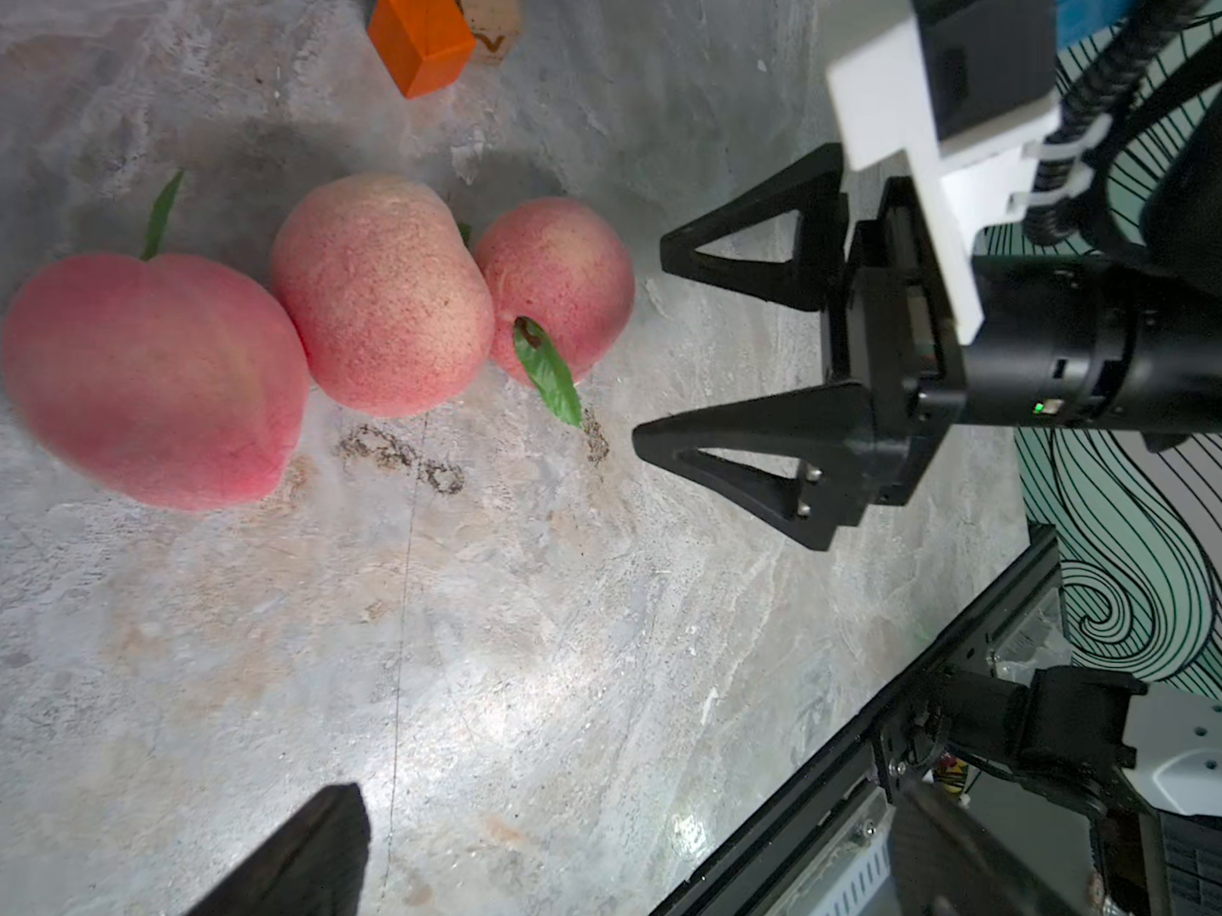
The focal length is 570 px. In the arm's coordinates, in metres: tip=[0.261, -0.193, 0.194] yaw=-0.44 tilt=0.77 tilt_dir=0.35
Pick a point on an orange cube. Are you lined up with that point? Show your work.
Orange cube: pixel (421, 35)
Going straight down, the gripper lands at: (378, 628)
Offset right in the picture ≈ 0.007 m
Offset up in the picture ≈ 0.236 m
Picture right, in the arm's axes = (cos(yaw), sin(yaw)) = (cos(-0.44), sin(-0.44)) = (0.905, -0.426)
Picture up, in the arm's axes = (-sin(yaw), cos(yaw)) = (0.426, 0.905)
Move = offset right × picture right + offset up × picture up = 0.007 × (0.905, -0.426) + 0.236 × (0.426, 0.905) = (0.107, 0.211) m
Target = tip + move = (0.261, -0.193) + (0.107, 0.211) = (0.368, 0.018) m
Distance to move = √(0.107² + 0.211²) = 0.237 m
Lined up (within 0.02 m)? 0.237 ≥ 0.02, so no
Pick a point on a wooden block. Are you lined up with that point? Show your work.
Wooden block: pixel (494, 31)
Going straight down, the gripper lands at: (378, 628)
Offset right in the picture ≈ 0.040 m
Offset up in the picture ≈ 0.254 m
Picture right, in the arm's axes = (cos(yaw), sin(yaw)) = (cos(-0.44), sin(-0.44)) = (0.905, -0.426)
Picture up, in the arm's axes = (-sin(yaw), cos(yaw)) = (0.426, 0.905)
Move = offset right × picture right + offset up × picture up = 0.040 × (0.905, -0.426) + 0.254 × (0.426, 0.905) = (0.144, 0.213) m
Target = tip + move = (0.261, -0.193) + (0.144, 0.213) = (0.405, 0.020) m
Distance to move = √(0.144² + 0.213²) = 0.257 m
Lined up (within 0.02 m)? 0.257 ≥ 0.02, so no
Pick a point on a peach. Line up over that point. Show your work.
Peach: pixel (375, 276)
Going straight down, the gripper lands at: (378, 628)
Offset right in the picture ≈ -0.015 m
Offset up in the picture ≈ 0.124 m
Picture right, in the arm's axes = (cos(yaw), sin(yaw)) = (cos(-0.44), sin(-0.44)) = (0.905, -0.426)
Picture up, in the arm's axes = (-sin(yaw), cos(yaw)) = (0.426, 0.905)
Move = offset right × picture right + offset up × picture up = -0.015 × (0.905, -0.426) + 0.124 × (0.426, 0.905) = (0.039, 0.119) m
Target = tip + move = (0.261, -0.193) + (0.039, 0.119) = (0.300, -0.074) m
Distance to move = √(0.039² + 0.119²) = 0.125 m
Lined up to begin with (within 0.02 m)? 0.125 ≥ 0.02, so no
